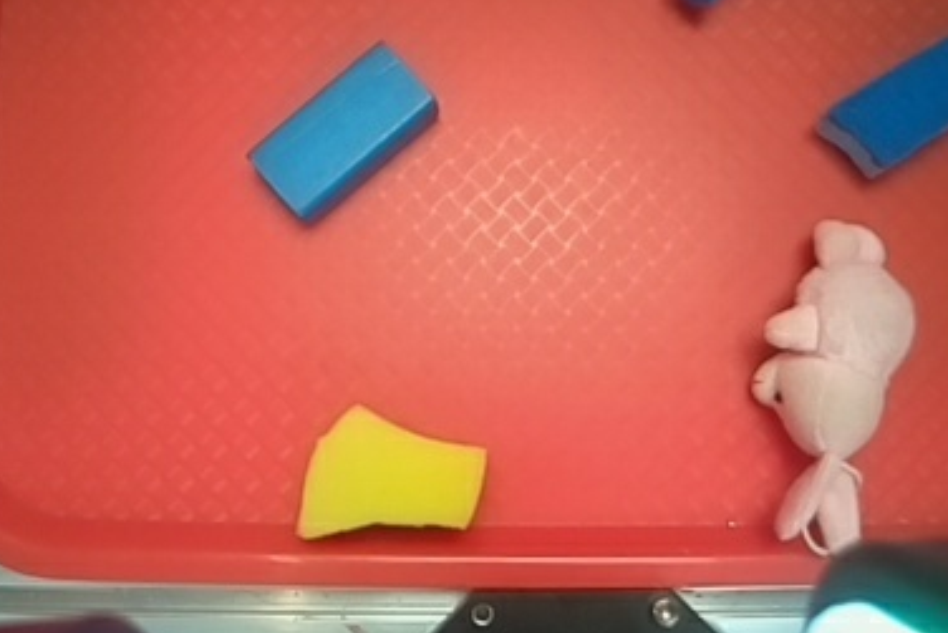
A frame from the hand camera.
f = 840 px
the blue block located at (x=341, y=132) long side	0.063m.
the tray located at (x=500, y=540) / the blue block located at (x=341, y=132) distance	0.150m.
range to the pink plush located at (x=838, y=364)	0.261m.
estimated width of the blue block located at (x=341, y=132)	0.033m.
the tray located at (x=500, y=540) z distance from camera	0.279m.
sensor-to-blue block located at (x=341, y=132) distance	0.285m.
